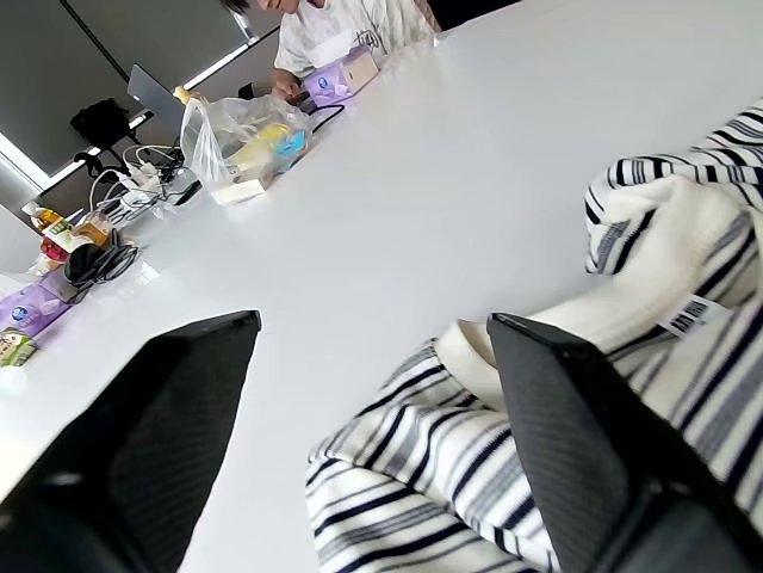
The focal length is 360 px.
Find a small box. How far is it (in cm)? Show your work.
Location: (342, 78)
Edge pixels: (311, 96), (373, 60)
Size in pixels = sqrt((373 - 311)^2 + (96 - 60)^2) = 72 px
Actual size: about 15.9 cm
Depth = focal length * actual size / size in pixels = 360 * 15.9 / 72 = 79.5 cm
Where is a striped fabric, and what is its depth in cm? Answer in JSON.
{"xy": [417, 488], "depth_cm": 14.1}
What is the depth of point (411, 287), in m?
0.243
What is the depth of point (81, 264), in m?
0.726
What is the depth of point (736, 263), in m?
0.134
